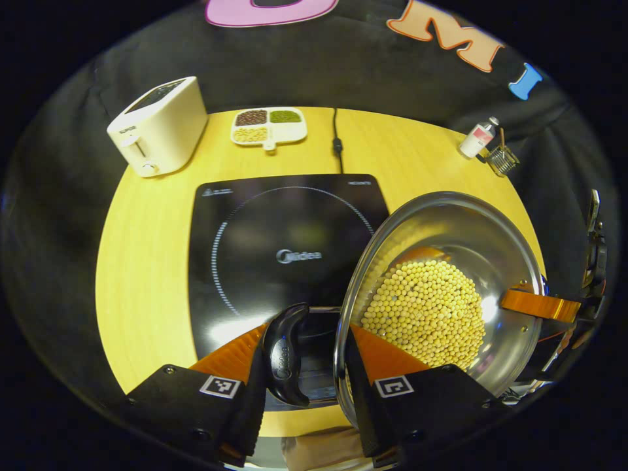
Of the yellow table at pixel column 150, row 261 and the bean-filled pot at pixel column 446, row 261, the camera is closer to the bean-filled pot.
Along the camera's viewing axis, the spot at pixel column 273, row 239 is 23 cm out.
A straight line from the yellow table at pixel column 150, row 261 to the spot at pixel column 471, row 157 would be 77 cm long.
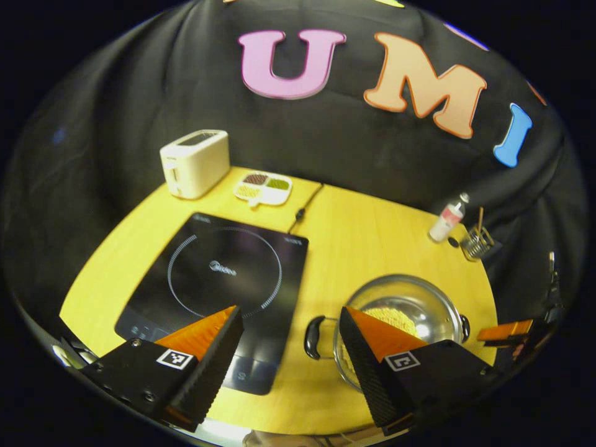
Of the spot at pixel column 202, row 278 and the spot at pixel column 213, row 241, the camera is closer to the spot at pixel column 202, row 278.
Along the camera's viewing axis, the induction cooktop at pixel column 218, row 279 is 28 cm out.
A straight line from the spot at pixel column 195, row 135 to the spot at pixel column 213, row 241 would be 41 cm long.
